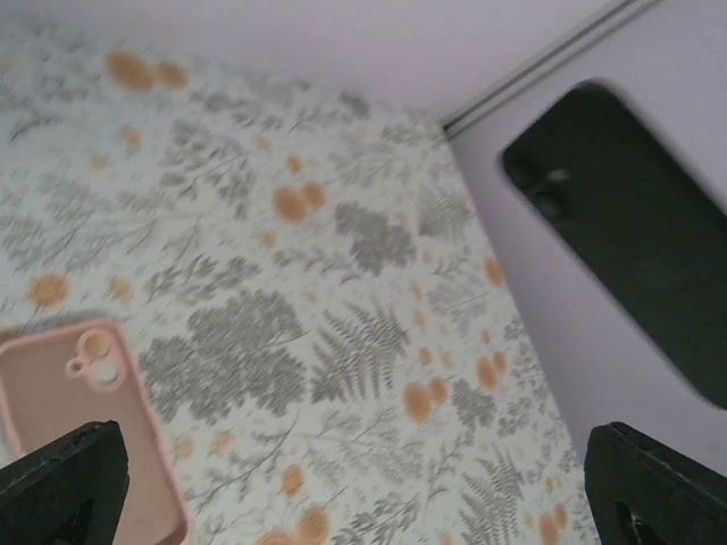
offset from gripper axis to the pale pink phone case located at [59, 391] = Left: 0.178 m, down: 0.119 m
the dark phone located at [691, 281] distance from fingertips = 0.144 m
